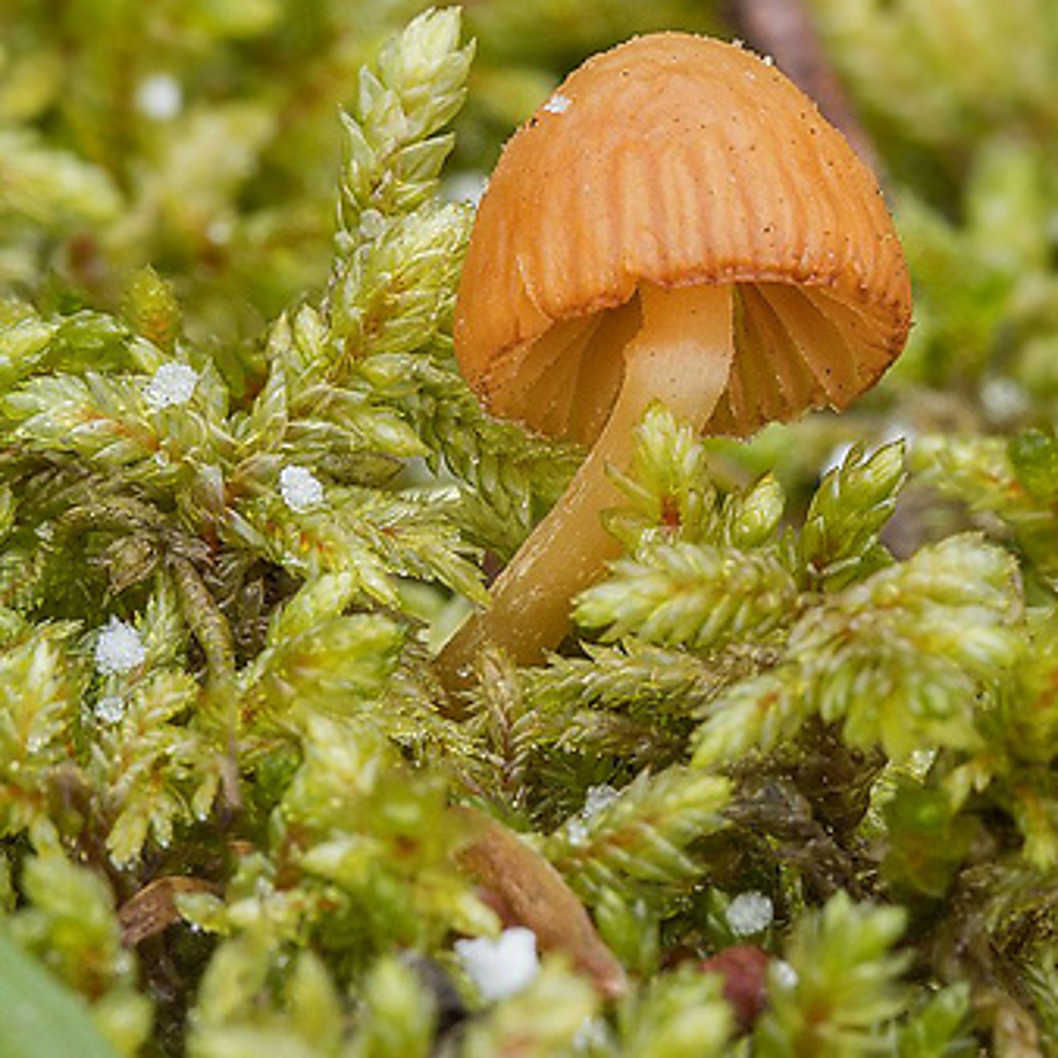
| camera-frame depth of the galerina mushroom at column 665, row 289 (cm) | 5.7 |
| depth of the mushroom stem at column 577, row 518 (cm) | 6.0 |
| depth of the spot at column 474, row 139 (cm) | 8.3 |
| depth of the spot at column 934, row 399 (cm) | 7.9 |
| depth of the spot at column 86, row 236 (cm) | 7.4 |
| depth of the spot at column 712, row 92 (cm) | 5.6 |
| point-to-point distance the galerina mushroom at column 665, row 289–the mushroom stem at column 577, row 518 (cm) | 0.6 |
